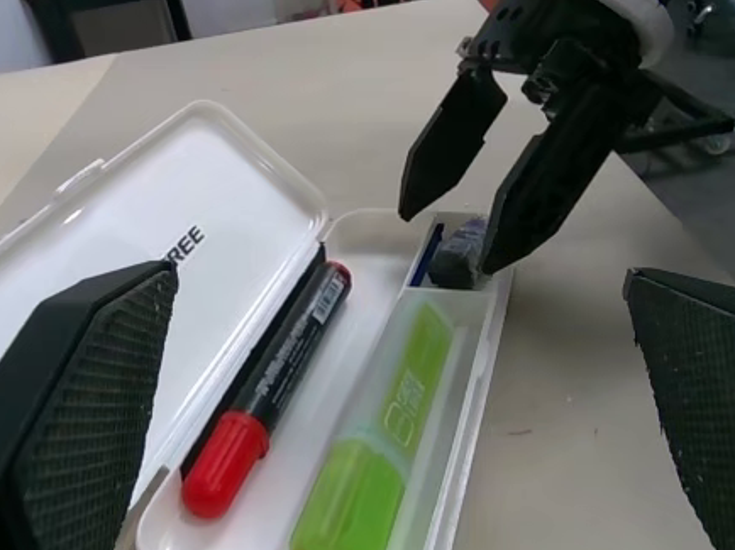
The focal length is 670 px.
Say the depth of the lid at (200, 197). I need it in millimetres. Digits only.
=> 302
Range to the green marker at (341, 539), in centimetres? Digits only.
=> 19.0
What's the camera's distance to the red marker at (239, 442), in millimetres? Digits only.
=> 229
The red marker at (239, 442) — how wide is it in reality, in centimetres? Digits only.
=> 1.7
